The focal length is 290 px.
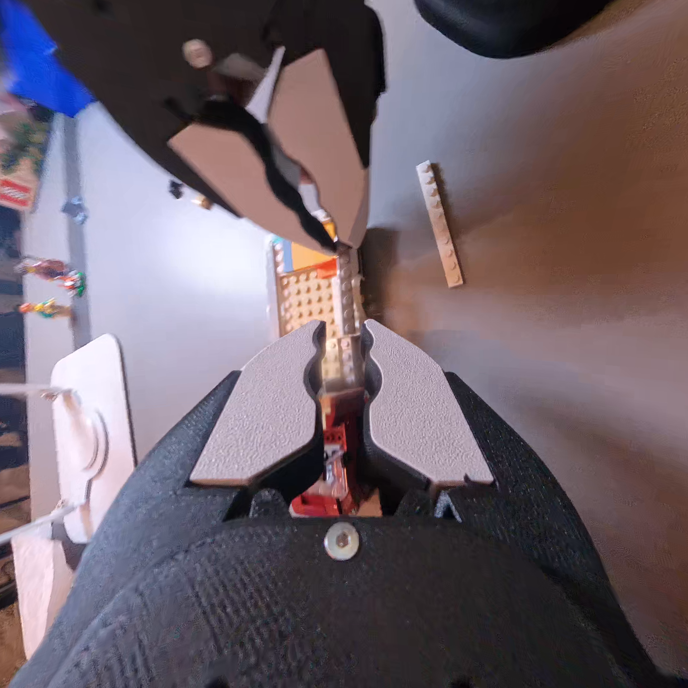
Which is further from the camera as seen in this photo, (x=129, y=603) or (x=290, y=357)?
(x=290, y=357)

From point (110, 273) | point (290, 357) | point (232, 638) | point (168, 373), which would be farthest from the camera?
point (110, 273)

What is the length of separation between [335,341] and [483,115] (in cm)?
15.7

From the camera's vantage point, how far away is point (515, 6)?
147 mm

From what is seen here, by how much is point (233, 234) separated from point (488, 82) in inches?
8.22

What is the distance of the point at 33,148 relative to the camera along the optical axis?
41.9cm

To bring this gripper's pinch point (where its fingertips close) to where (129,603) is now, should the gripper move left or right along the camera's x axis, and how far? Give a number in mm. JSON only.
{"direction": "left", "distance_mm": 31}

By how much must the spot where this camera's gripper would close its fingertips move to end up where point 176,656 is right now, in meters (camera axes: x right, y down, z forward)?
(-0.022, 0.051, -0.106)

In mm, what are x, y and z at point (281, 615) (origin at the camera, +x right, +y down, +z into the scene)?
(-9, 39, 42)

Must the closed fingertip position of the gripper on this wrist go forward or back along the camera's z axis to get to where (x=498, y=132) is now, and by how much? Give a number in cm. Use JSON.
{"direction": "forward", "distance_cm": 2.0}

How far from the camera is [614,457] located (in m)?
0.14

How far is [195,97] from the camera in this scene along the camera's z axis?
9.5 centimetres

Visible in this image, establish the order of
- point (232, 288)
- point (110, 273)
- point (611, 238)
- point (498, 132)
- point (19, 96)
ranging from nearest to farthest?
point (611, 238) < point (498, 132) < point (232, 288) < point (110, 273) < point (19, 96)

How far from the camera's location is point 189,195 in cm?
28.4

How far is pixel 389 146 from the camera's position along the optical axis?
0.632 feet

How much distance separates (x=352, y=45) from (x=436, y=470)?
0.389 feet

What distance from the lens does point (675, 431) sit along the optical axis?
0.13 metres

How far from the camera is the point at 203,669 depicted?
37 millimetres

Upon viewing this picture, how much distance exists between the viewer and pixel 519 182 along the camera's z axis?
0.16 metres

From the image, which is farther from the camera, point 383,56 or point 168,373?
point 168,373

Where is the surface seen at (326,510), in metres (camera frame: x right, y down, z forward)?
(-0.010, 0.094, 0.163)

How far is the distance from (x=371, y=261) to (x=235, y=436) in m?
0.15

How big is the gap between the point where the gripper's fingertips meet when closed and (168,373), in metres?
0.23

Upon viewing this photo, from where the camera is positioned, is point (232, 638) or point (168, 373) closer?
point (232, 638)

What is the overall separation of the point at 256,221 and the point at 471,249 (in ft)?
0.40

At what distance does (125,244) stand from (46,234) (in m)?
0.21

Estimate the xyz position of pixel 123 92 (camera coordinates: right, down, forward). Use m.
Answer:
(-0.071, -0.081, 0.093)
